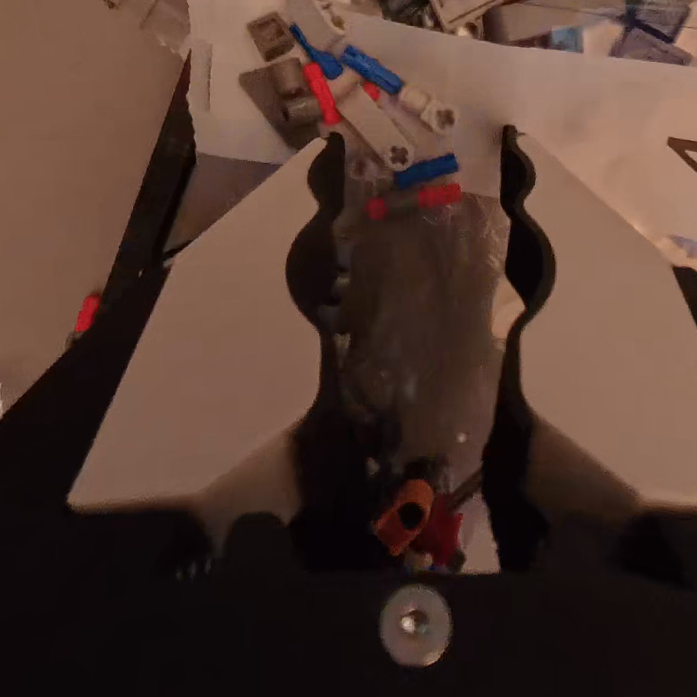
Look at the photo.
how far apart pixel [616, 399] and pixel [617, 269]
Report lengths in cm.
Approximately 2.5 cm.

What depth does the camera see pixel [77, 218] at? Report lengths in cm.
Approximately 16.4 cm.

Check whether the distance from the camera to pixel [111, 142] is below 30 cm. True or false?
True.

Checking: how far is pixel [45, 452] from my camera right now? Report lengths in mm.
Approximately 75 mm.

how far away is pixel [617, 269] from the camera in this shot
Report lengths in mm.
Approximately 88 mm.

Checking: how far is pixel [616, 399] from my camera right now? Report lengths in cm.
Approximately 7.3 cm.

